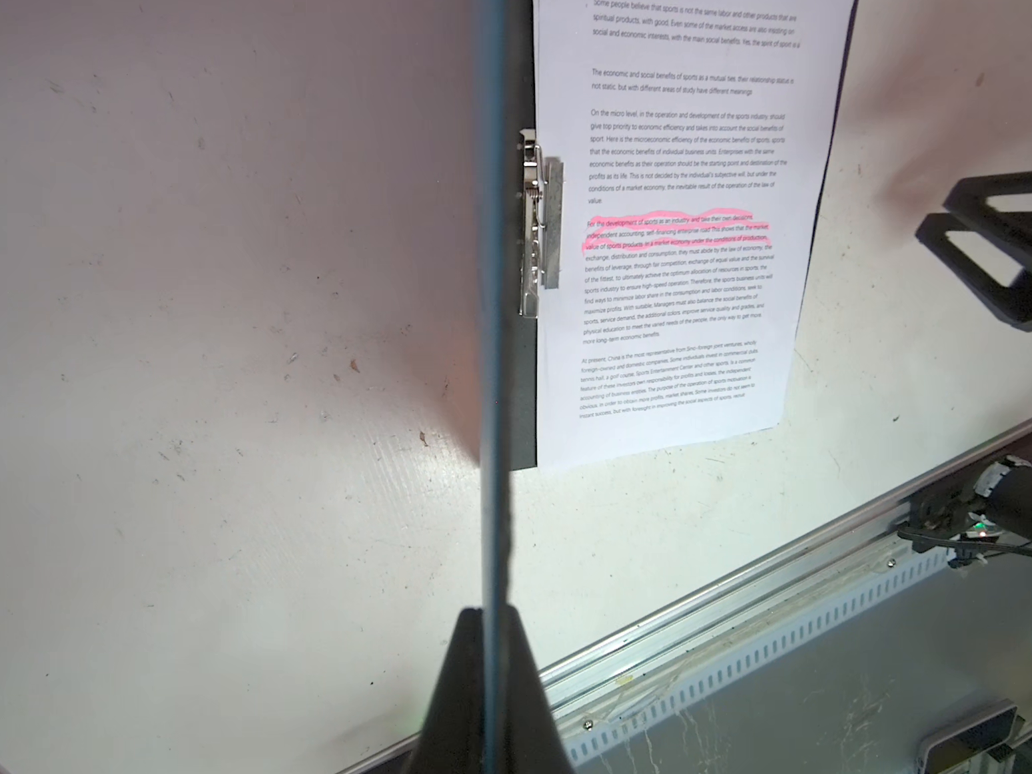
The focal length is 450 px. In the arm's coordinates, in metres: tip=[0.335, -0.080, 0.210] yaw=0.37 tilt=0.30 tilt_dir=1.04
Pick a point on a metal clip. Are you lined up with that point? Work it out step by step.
Metal clip: at (538, 227)
Spot straight below the gripper: (397, 380)
Error right in the image ~ 0.090 m
Error up in the image ~ 0.085 m
Image right, in the arm's axes = (cos(yaw), sin(yaw)) = (cos(0.37), sin(0.37)) = (0.932, 0.362)
Image up, in the arm's axes = (-sin(yaw), cos(yaw)) = (-0.362, 0.932)
Move = error right * image right + error up * image up = 0.090 * (0.932, 0.362) + 0.085 * (-0.362, 0.932) = (0.053, 0.112) m
New position = tip + move = (0.335, -0.080) + (0.053, 0.112) = (0.388, 0.032) m
Distance to move = sqrt(0.053**2 + 0.112**2) = 0.124 m
Lined up (within 0.02 m)? 0.124 >= 0.02, so no
